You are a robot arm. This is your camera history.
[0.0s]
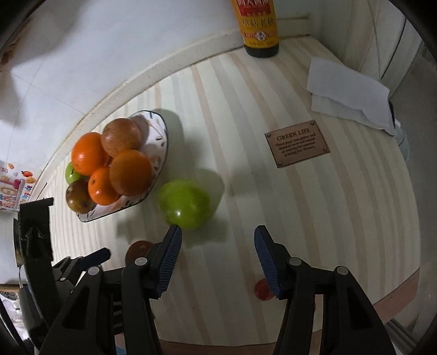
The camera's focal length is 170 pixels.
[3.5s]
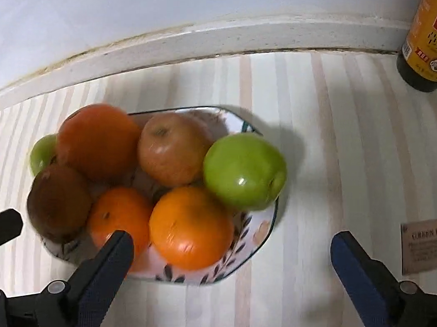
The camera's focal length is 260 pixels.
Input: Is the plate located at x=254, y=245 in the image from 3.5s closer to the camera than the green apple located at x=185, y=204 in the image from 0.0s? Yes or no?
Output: no
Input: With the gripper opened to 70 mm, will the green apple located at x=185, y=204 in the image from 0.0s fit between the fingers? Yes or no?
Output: yes
